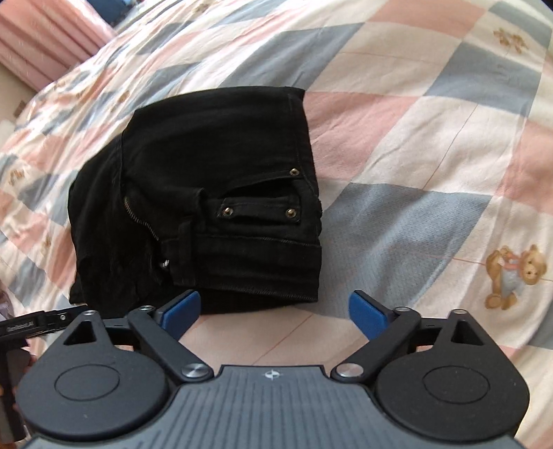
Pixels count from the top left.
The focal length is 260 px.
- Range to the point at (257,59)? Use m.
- 0.307 meters
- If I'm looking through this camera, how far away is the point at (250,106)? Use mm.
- 196 millimeters
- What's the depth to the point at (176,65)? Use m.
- 0.400 meters
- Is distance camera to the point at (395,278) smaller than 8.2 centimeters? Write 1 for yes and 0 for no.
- 0
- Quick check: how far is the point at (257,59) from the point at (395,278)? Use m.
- 0.317 meters
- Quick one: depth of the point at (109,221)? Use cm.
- 22.6 centimeters
